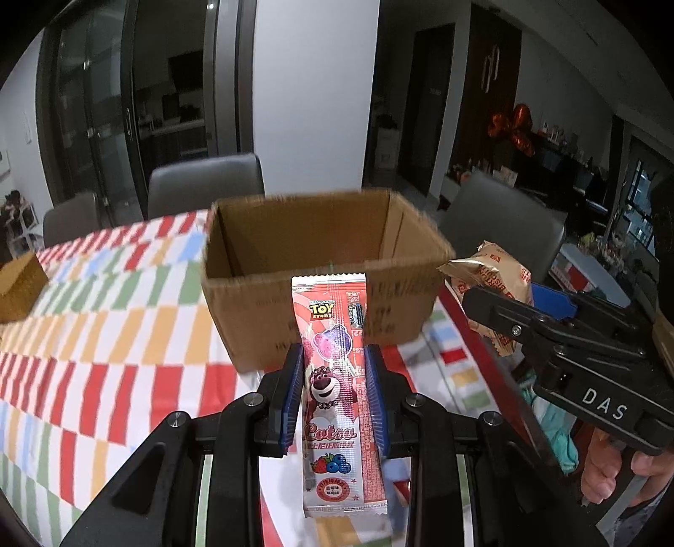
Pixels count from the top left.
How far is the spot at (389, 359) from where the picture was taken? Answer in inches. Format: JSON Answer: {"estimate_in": 12.2}
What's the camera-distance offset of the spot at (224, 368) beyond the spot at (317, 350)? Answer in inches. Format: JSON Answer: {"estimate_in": 6.7}
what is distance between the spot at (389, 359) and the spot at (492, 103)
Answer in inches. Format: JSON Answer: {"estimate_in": 103.5}
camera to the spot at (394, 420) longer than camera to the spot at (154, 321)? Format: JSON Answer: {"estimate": false}
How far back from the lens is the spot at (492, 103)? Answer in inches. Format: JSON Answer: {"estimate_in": 63.6}
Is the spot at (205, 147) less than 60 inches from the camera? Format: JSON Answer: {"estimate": false}
